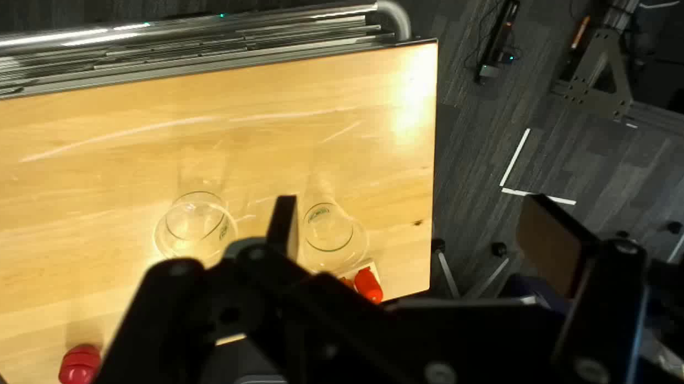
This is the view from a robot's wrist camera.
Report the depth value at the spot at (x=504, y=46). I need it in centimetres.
Approximately 131 cm.
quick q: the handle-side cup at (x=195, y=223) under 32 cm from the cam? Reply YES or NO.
NO.
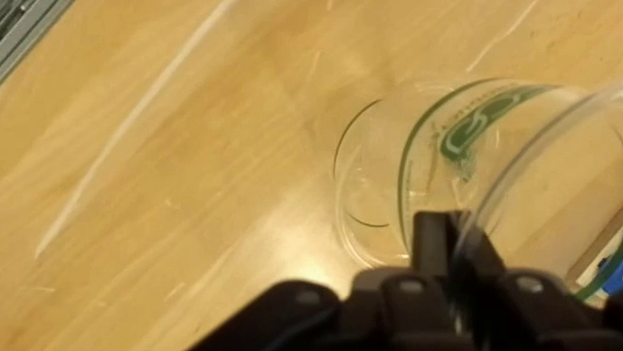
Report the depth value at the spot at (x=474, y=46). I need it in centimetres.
Approximately 41 cm.
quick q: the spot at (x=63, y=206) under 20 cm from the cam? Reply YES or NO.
NO.
